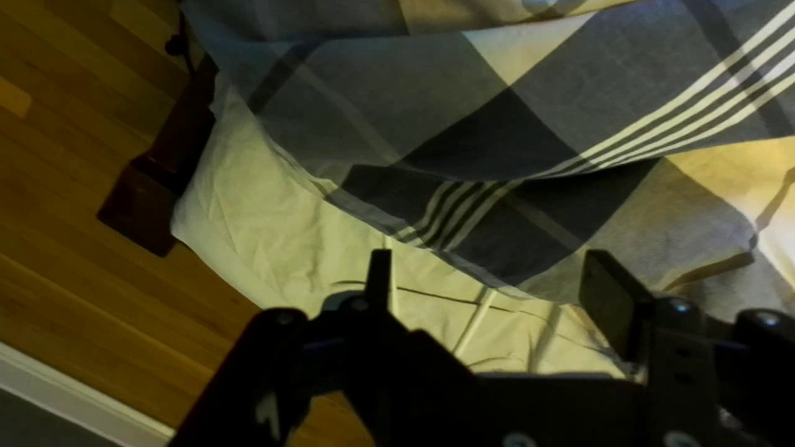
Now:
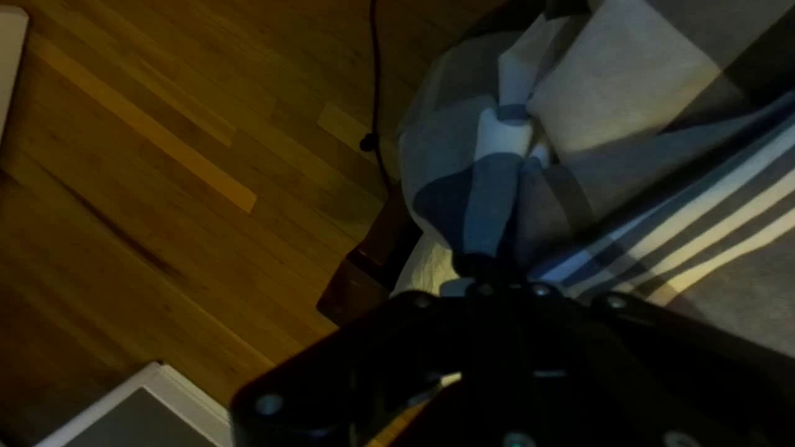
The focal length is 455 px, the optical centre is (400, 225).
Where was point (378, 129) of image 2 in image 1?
[187, 31]
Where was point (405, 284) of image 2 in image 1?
[191, 189]
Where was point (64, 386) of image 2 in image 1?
out of view
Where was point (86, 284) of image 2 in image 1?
out of view
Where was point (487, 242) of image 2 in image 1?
moved
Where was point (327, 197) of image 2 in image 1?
[127, 105]
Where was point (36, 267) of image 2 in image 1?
out of view
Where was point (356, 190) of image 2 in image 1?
[164, 100]
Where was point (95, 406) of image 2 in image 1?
out of view
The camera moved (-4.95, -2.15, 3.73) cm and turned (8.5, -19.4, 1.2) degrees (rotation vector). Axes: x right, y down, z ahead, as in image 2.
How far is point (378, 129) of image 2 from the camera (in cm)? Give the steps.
Same point in image 1: (187, 31)
Lens distortion: small
Corrected for the turn = (187, 31) rotated by (-8.5, 19.4, -1.2) degrees = (358, 123)
Parallax in x = 358 - 378 = -20 px
Pixels from centre = 358 - 400 = -42 px
Depth = (focal length · move right - pixels from centre · move ahead) / parallax = (455 · (-4.95) - (-42) · 3.73) / (-20) = (-2252.25 - (-156.66)) / (-20) = -2095.59 / (-20) = 104.8 cm
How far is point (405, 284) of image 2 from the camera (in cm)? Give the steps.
Same point in image 1: (191, 189)
Lens distortion: small
Corrected for the turn = (191, 189) rotated by (-8.5, 19.4, -1.2) degrees = (358, 260)
Parallax in x = 358 - 405 = -47 px
Pixels from centre = 358 - 400 = -42 px
Depth = (focal length · move right - pixels from centre · move ahead) / parallax = (455 · (-4.95) - (-42) · 3.73) / (-47) = (-2252.25 - (-156.66)) / (-47) = -2095.59 / (-47) = 44.6 cm
